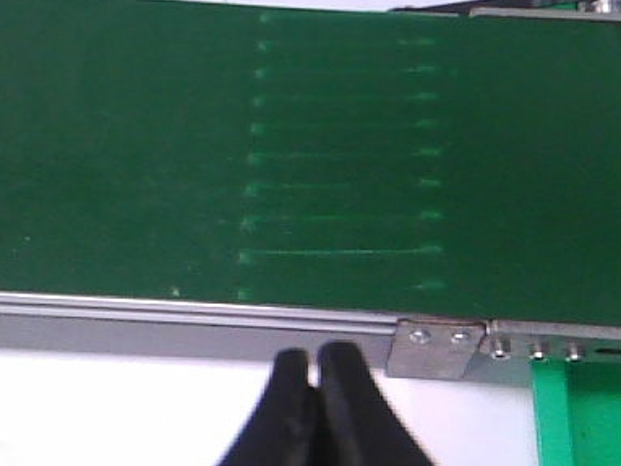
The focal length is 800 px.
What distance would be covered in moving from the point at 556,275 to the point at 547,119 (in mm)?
72

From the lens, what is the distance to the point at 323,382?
0.331 ft

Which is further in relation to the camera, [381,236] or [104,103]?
[104,103]

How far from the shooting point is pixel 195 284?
30.7 centimetres

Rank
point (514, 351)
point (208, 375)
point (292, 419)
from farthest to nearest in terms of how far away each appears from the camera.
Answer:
1. point (208, 375)
2. point (514, 351)
3. point (292, 419)

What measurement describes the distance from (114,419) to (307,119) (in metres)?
0.15

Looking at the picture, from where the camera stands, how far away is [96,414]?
1.162 feet

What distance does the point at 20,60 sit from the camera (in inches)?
13.69

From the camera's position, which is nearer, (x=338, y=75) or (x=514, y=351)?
(x=514, y=351)

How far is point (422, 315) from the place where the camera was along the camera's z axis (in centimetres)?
30.4

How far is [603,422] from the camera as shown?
1.162 feet

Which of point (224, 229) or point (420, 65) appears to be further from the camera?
point (420, 65)

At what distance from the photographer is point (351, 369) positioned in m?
0.10

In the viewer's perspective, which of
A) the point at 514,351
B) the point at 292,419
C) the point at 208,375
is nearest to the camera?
the point at 292,419

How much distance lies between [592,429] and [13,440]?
0.25 meters

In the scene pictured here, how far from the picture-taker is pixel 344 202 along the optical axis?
32.2 centimetres

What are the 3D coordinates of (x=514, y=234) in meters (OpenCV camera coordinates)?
(0.081, 0.001, 0.318)

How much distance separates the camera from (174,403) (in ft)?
1.17

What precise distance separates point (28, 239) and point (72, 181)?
1.15 inches

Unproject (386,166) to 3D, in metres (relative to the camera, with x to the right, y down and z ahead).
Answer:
(0.032, -0.028, 0.330)

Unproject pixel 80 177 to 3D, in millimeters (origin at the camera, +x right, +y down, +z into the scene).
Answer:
(-93, -22, 324)

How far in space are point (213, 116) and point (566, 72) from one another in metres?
0.16

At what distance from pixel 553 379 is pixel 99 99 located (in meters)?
0.22
